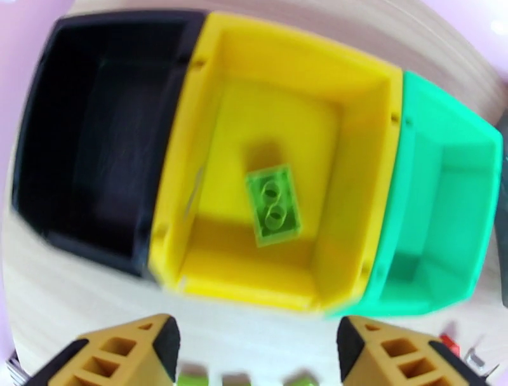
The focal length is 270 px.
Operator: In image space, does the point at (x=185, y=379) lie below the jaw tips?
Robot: Yes.
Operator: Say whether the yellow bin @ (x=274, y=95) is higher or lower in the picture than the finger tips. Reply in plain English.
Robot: The yellow bin @ (x=274, y=95) is higher in the picture.
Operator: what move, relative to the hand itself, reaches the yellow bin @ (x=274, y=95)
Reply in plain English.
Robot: Estimate: 1.3 cm to the right, 6.4 cm up and 15.7 cm forward.
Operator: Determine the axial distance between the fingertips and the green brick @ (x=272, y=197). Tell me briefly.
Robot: Around 10.6 cm forward.
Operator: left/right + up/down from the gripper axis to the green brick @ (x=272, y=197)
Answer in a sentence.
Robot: You'd go 1.0 cm to the right and 0.0 cm up.
